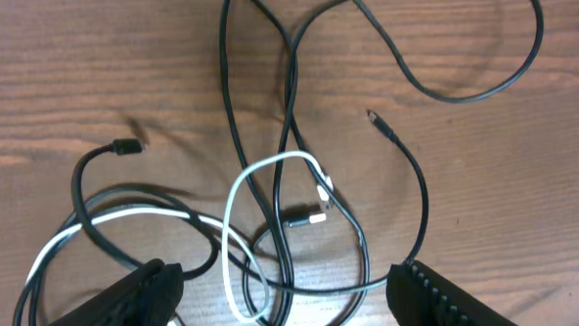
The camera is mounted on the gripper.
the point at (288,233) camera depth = 10.3 inches
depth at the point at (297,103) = 10.6 inches
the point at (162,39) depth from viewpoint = 10.2 inches
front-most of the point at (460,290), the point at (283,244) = The point at (460,290)
